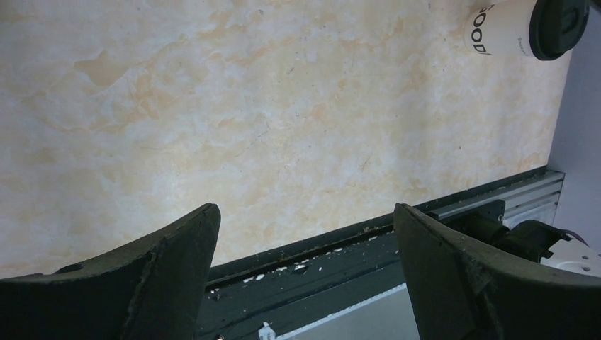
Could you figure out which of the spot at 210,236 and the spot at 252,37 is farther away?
The spot at 252,37.
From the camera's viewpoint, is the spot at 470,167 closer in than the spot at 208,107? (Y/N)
N.
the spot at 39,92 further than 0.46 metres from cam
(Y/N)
N.
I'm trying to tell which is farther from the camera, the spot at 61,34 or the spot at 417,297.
The spot at 61,34.
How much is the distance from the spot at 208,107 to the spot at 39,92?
0.145 metres.
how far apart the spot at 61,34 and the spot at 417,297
0.338 metres.
